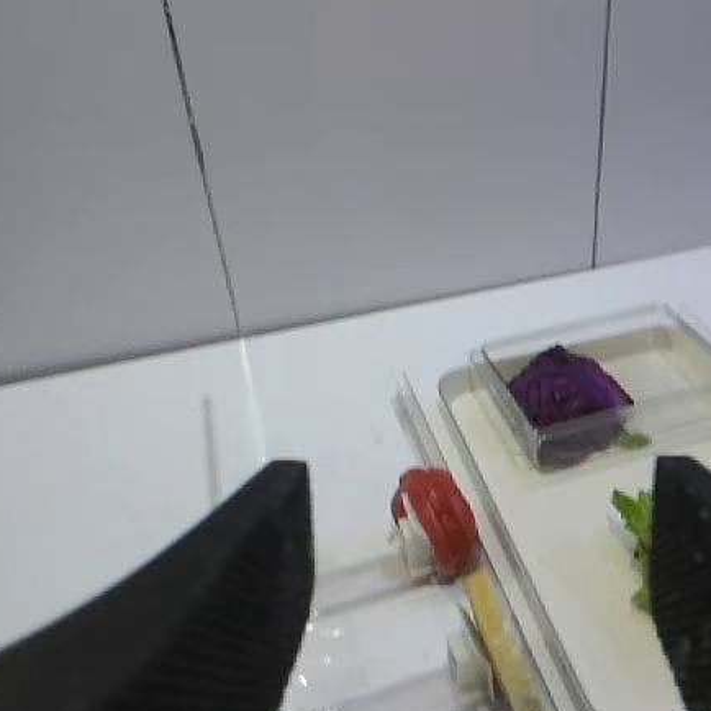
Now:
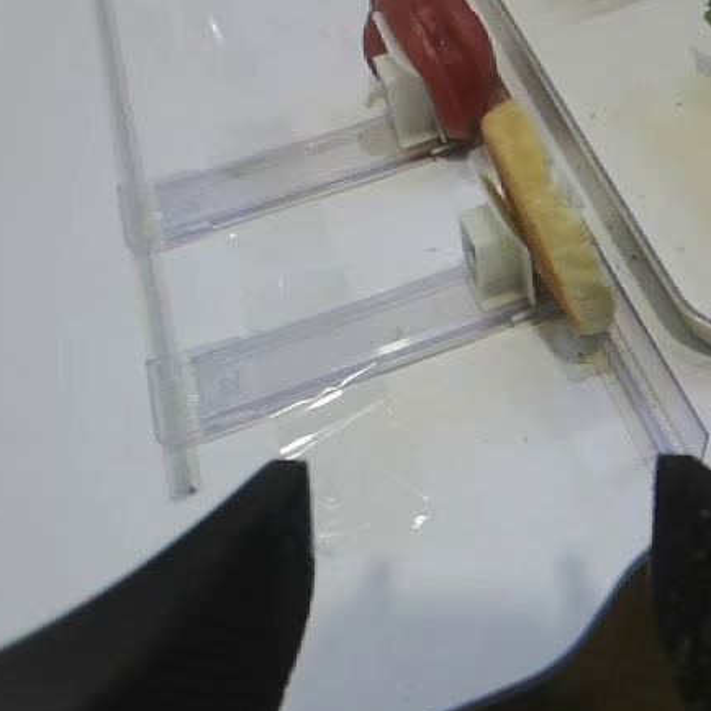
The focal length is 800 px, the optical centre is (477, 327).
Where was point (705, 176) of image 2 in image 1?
[610, 610]
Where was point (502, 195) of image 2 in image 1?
[474, 626]
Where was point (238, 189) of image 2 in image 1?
hidden
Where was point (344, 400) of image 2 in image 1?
out of view
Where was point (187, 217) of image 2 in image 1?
hidden
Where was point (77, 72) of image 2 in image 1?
[191, 504]
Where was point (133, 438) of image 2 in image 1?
out of view
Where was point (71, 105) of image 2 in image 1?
hidden
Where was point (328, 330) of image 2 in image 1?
out of view
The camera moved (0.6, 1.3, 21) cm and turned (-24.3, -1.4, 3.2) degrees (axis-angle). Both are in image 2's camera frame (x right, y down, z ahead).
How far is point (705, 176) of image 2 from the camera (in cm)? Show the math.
Match in image 1: (610, 610)
Lens distortion: small
Corrected for the turn = (610, 610) rotated by (24.3, 1.4, -3.2) degrees = (629, 252)
Disparity in x = 629 - 705 = -76 px
Pixels from centre = 629 - 477 = 152 px
Depth = (focal length * move right - pixels from centre * move ahead) / disparity = (800 * 0.6 - 152 * 21) / (-76) = (480 - 3192) / (-76) = -2712 / (-76) = 35.7 cm
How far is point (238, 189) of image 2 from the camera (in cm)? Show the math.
Match in image 1: hidden, so can't triangulate
Depth ~ 37.9 cm
